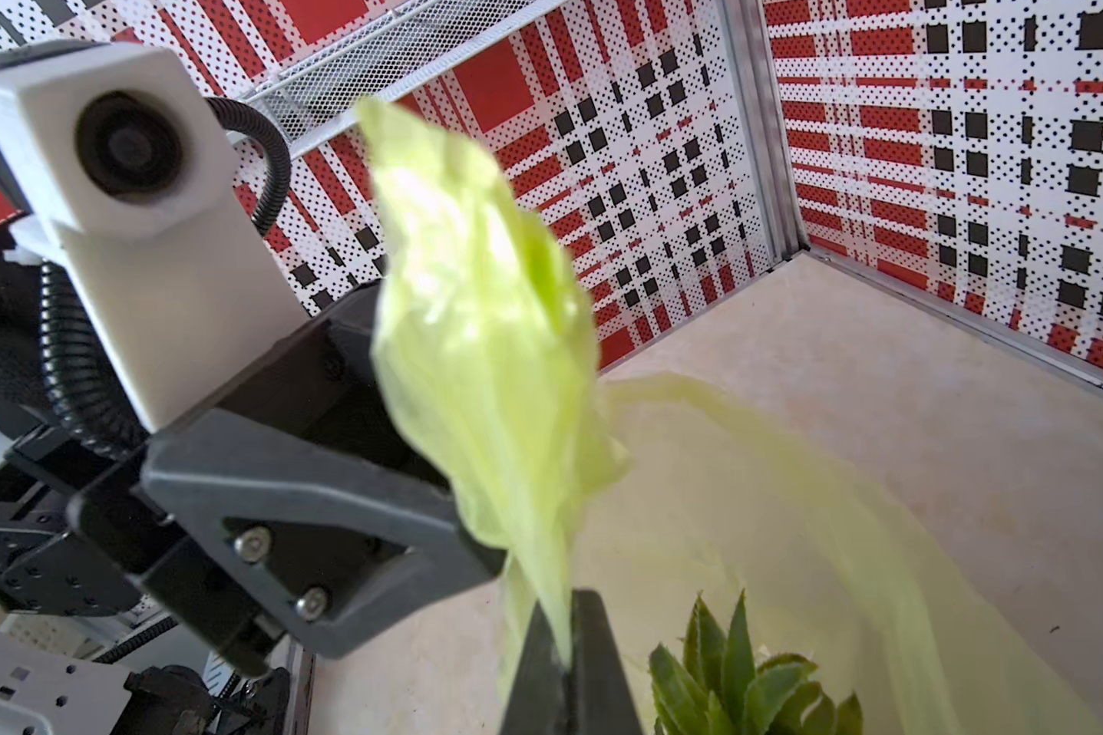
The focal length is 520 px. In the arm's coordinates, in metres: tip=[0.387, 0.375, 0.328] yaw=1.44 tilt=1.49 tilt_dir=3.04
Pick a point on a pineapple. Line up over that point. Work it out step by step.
Pineapple: at (754, 723)
Spot straight below the gripper: (566, 640)
Offset right in the picture ≈ 0.024 m
Offset up in the picture ≈ 0.031 m, after correcting for the viewing angle (in raw pixels, the point is below the landing spot)
Picture right, in the arm's axes = (cos(yaw), sin(yaw)) = (cos(1.44), sin(1.44)) = (0.130, 0.991)
Picture up, in the arm's axes = (-sin(yaw), cos(yaw)) = (-0.991, 0.130)
Move = offset right × picture right + offset up × picture up = 0.024 × (0.130, 0.991) + 0.031 × (-0.991, 0.130) = (-0.028, 0.028) m
New position = tip + move = (0.387, 0.375) + (-0.028, 0.028) = (0.359, 0.403) m
Length of the move = √((-0.028)² + 0.028²) = 0.040 m
Lined up already (within 0.02 m)? 0.040 ≥ 0.02, so no
